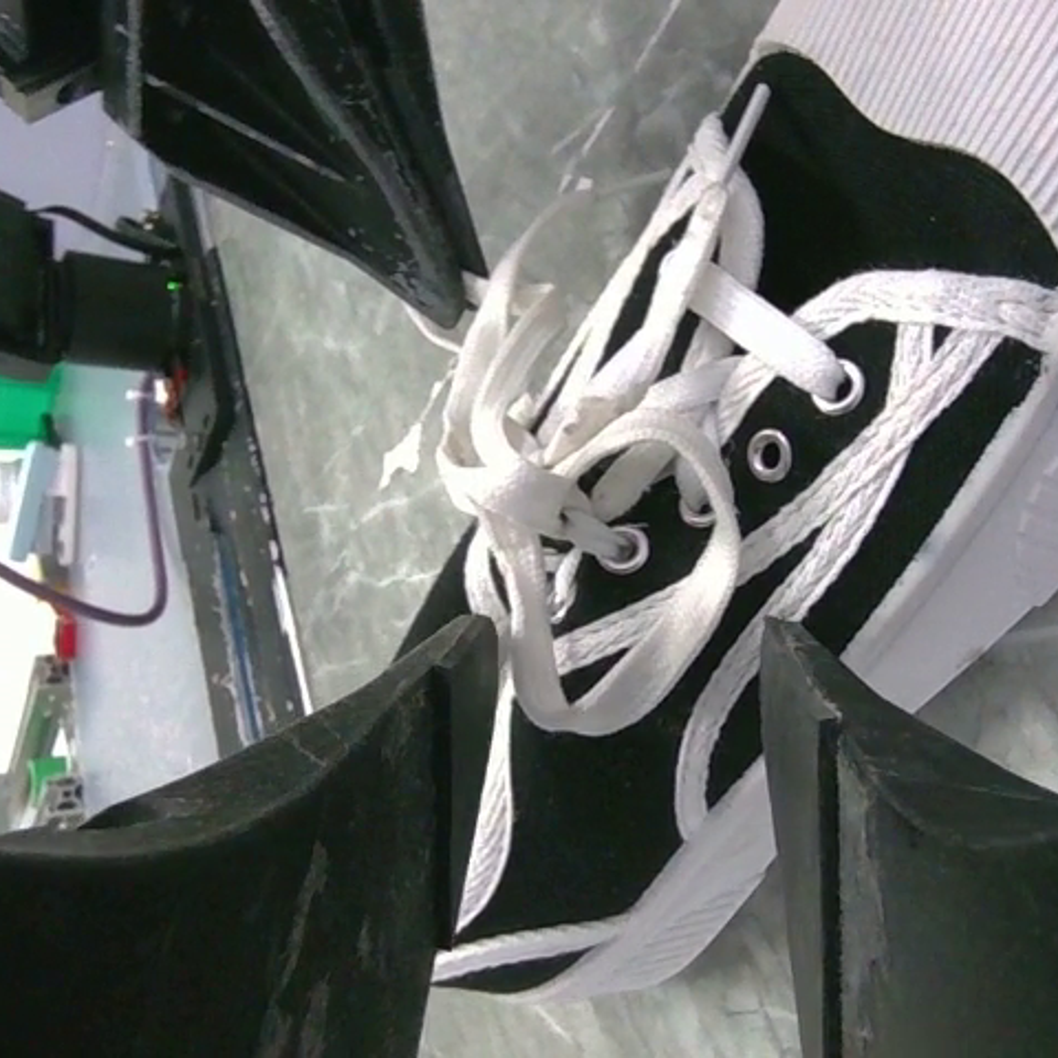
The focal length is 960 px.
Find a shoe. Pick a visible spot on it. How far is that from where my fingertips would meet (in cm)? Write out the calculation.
Where the fingertips would meet: pixel (626, 644), depth ≈ 14.9 cm
Shoe: pixel (849, 424), depth ≈ 14.1 cm
Ahead = object depth − fingertip depth = 14.1 − 14.9 = -0.8 cm
Right of the fingertips ≈ 3.3 cm
Down from the fingertips ≈ -3.3 cm
Distance = √(ahead² + right² + down²) = √((-0.8)² + 3.3² + (-3.3)²) = 4.7 cm
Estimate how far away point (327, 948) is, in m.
0.08
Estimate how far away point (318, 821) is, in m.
0.08
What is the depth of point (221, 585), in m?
0.50
